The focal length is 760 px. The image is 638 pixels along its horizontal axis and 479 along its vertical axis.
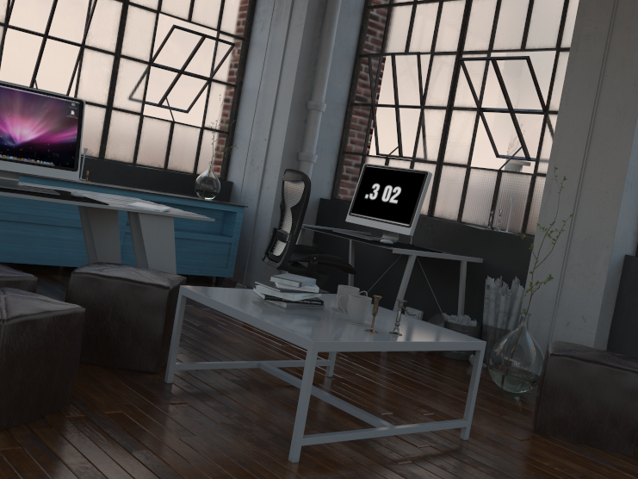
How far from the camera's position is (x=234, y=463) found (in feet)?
8.68

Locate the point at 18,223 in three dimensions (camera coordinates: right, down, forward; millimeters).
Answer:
(-2143, -114, 5502)

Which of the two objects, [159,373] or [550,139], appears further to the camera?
[550,139]

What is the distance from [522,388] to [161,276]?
6.98 feet

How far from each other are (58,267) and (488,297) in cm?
338

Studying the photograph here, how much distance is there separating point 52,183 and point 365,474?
375 cm

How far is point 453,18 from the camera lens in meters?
6.20

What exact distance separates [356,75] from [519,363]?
3.62 m

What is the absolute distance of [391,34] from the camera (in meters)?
6.75

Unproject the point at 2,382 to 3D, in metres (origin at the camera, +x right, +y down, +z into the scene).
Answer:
(-1.04, 0.47, 2.55)

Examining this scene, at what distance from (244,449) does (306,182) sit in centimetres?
246

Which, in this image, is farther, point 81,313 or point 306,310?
point 306,310

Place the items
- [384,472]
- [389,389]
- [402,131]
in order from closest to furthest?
[384,472], [389,389], [402,131]

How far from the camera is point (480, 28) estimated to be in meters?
5.97

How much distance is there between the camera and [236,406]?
10.8 feet

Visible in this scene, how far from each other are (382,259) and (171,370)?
314cm

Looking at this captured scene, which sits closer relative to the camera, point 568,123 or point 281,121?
point 568,123

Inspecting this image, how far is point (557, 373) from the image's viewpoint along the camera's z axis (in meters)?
3.64

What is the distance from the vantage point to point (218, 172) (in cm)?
732

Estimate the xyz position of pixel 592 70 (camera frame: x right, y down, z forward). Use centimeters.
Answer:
(175, -108, 482)

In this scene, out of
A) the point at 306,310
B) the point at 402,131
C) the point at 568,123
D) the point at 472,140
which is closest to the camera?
the point at 306,310

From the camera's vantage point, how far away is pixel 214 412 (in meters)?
3.17

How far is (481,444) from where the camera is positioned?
335 cm
